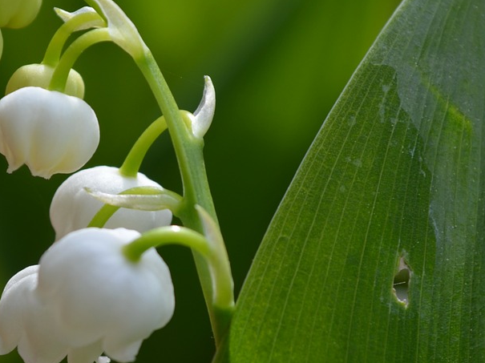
### depth of the green stem near (x=187, y=177)
10.3 centimetres.

### The green stem near (x=187, y=177) — how wide is it in reality?
0.2 centimetres.

